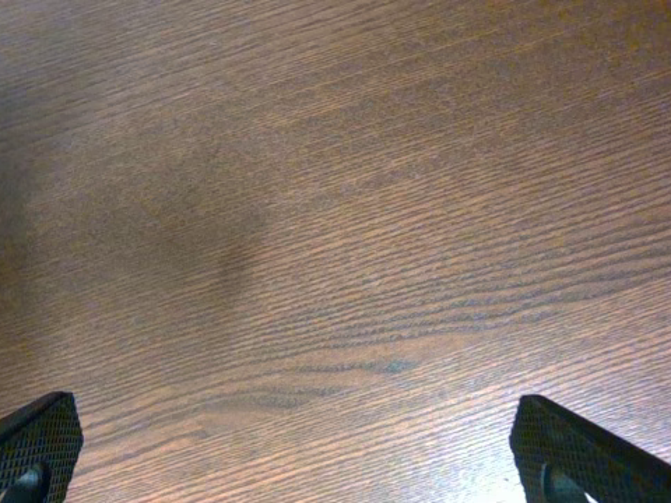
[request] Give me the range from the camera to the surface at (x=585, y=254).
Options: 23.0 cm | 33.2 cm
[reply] 23.0 cm
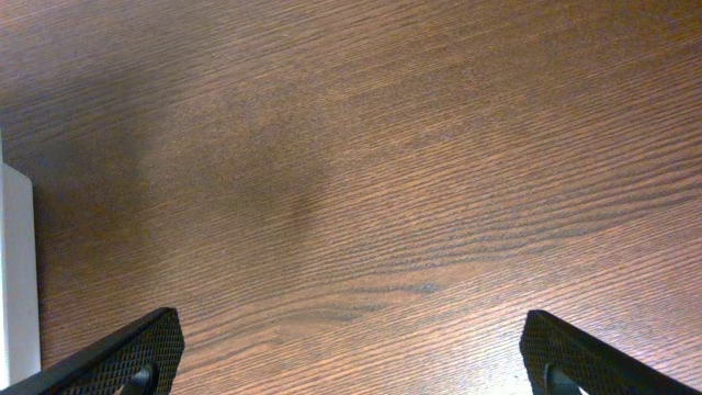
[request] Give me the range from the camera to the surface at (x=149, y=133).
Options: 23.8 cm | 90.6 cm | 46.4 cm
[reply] 23.8 cm
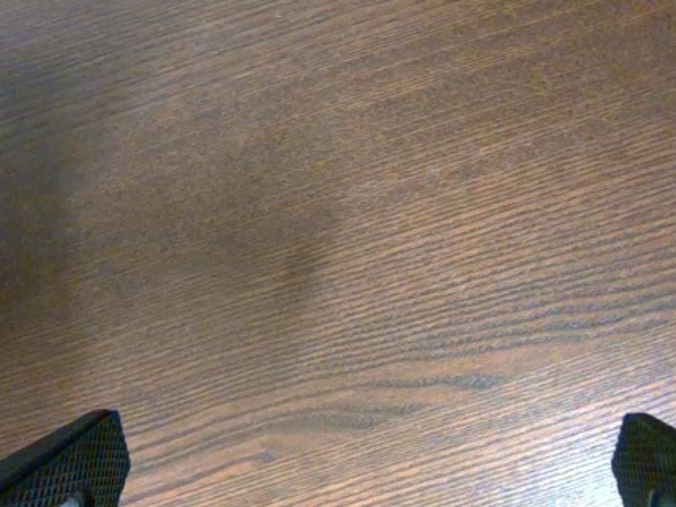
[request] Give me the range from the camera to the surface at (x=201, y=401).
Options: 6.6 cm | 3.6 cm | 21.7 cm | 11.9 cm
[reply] 21.7 cm
